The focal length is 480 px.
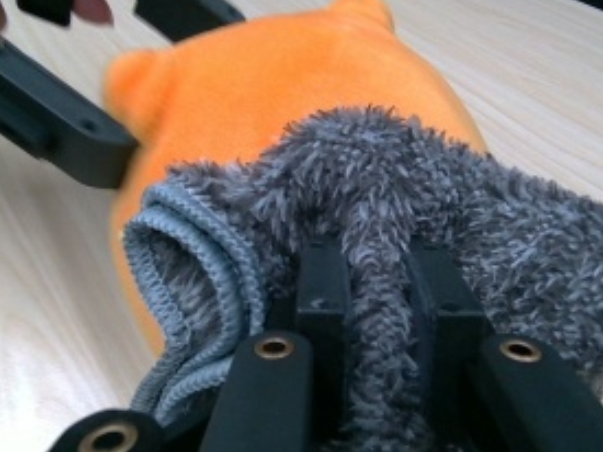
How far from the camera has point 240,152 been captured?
13.3cm

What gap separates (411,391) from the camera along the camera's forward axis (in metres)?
0.078

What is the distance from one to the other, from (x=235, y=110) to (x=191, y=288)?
6.0 cm

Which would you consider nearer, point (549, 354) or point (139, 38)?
point (549, 354)

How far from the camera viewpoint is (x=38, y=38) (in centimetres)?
36.5

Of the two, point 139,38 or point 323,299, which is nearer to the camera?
point 323,299

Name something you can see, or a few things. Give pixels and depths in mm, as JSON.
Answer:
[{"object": "grey cloth", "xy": [472, 227], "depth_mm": 101}]

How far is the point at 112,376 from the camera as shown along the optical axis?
17.7 cm

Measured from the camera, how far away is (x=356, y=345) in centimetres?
8.2

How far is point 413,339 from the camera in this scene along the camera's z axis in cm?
8.1

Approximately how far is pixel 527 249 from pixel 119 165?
10.0 centimetres

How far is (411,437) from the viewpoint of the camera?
7.5cm

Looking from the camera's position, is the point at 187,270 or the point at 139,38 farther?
the point at 139,38

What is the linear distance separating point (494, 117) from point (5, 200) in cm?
28.7

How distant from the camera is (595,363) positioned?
0.287ft

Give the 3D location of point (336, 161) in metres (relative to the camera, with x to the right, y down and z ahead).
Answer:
(0.008, -0.014, 0.101)

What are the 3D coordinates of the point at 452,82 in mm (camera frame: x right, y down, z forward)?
(109, -103, 339)
